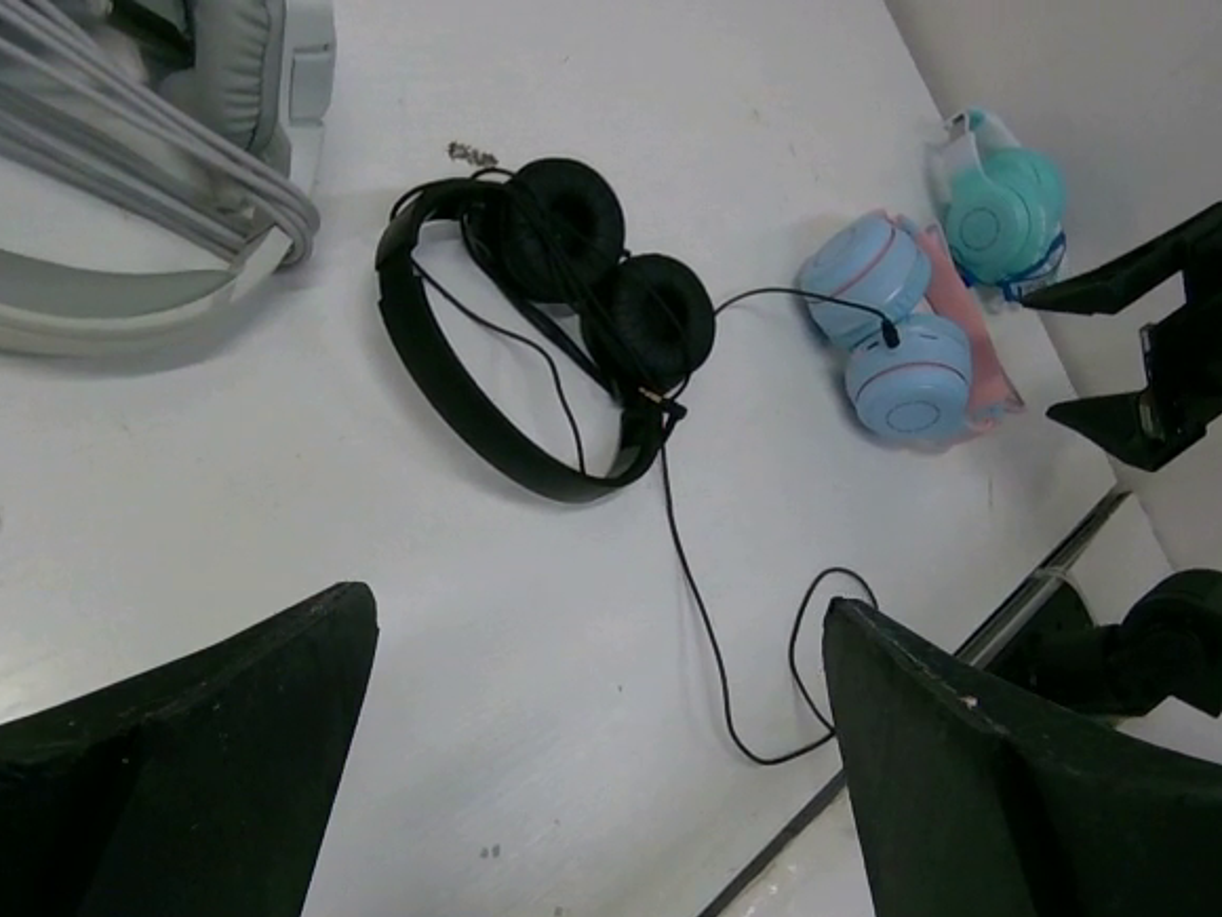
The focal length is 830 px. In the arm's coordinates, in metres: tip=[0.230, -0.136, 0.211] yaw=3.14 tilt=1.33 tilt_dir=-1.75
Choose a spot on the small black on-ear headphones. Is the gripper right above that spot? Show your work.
Small black on-ear headphones: pixel (546, 230)
Going straight down, the gripper lands at: (296, 729)
Gap right in the picture ≈ 0.066 m
Gap up in the picture ≈ 0.230 m
Picture right, in the arm's axes = (cos(yaw), sin(yaw)) = (cos(3.14), sin(3.14)) = (-1.000, 0.002)
Picture up, in the arm's axes = (-sin(yaw), cos(yaw)) = (-0.002, -1.000)
Move = gap right × picture right + gap up × picture up = 0.066 × (-1.000, 0.002) + 0.230 × (-0.002, -1.000) = (-0.066, -0.230) m
Target = tip + move = (0.230, -0.136) + (-0.066, -0.230) = (0.164, -0.366) m
Length of the move = √((-0.066)² + (-0.230)²) = 0.239 m
Lined up (within 0.02 m)? 0.239 ≥ 0.02, so no
